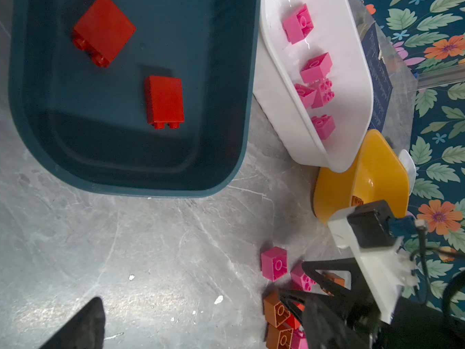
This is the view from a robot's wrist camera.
Advising a photographer using on-camera flash on two matching objects: which risks being underexposed, the pink brick located at (275, 257) or the red lego located at (104, 29)? -> The pink brick
If both were the same real size, which would look smaller in the photo: the pink brick located at (275, 257) or the red lego located at (104, 29)? -> The pink brick
If a divider is placed between the pink brick located at (275, 257) and the red lego located at (104, 29), on which side of it in the image does the red lego located at (104, 29) end up, left or right? -> Left
If the red lego located at (104, 29) were pushed toward the left edge of the photo, would it get horizontally farther from the pink brick located at (275, 257)? -> Yes
